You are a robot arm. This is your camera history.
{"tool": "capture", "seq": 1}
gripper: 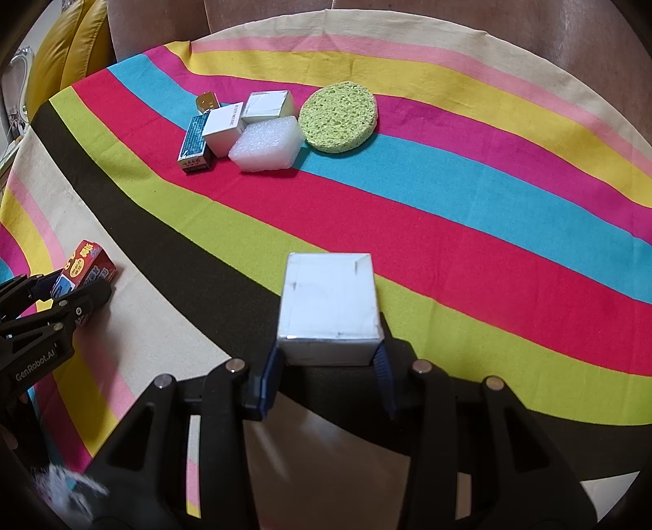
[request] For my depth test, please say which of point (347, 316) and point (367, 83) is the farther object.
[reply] Point (367, 83)
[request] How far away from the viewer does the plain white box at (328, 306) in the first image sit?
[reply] ~10.4 centimetres
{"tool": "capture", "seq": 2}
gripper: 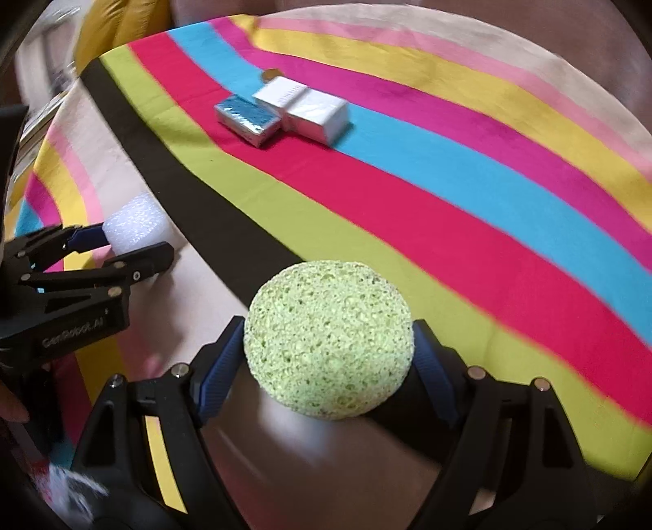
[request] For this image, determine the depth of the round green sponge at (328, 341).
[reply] ~9.4 centimetres
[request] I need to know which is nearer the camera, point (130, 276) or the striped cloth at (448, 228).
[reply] Point (130, 276)
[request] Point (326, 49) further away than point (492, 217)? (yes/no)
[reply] Yes
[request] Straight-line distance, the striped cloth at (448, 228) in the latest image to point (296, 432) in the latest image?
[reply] ~14.9 centimetres
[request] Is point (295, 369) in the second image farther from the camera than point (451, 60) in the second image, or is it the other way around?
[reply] Point (451, 60) in the second image
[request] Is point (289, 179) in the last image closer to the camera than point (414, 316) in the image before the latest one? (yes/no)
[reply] No
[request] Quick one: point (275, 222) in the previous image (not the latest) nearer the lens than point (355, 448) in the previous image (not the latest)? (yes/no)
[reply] No
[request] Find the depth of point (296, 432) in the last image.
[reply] ~8.5 centimetres
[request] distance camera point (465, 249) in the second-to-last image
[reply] ~15.6 centimetres
